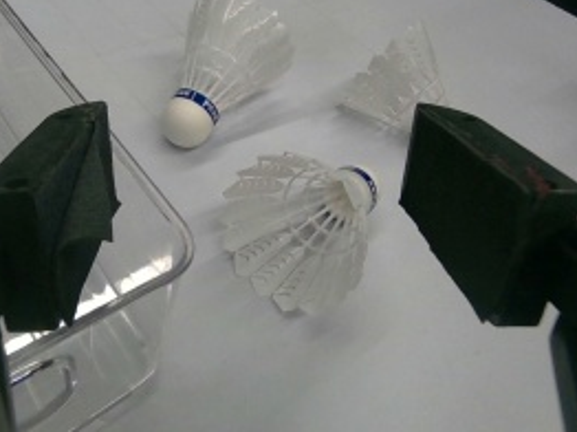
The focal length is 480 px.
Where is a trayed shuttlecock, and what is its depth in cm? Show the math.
Pixel: (399, 84)
Opposite edges: (365, 117), (434, 58)
Apparent span = sqrt((434 - 365)^2 + (117 - 58)^2) = 91 px
Real span ≈ 4.9 cm
Distance from the camera = focal length * real span / apparent span = 480 * 4.9 / 91 = 25.8 cm
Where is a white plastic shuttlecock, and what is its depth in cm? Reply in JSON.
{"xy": [236, 51], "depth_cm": 24.1}
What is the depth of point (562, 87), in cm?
37.6
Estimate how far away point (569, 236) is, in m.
0.075
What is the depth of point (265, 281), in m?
0.200
